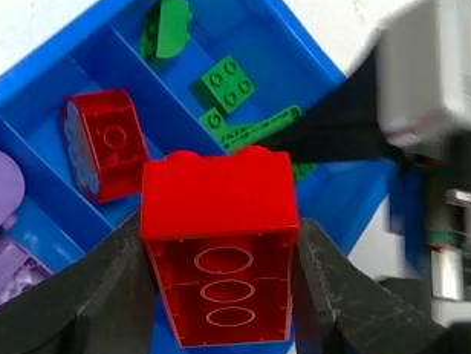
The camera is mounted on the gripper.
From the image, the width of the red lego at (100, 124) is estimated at 4.2 centimeters.
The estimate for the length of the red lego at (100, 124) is 6.3 centimeters.
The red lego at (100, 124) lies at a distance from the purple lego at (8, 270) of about 9.3 centimeters.
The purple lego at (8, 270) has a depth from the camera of 30.7 centimeters.
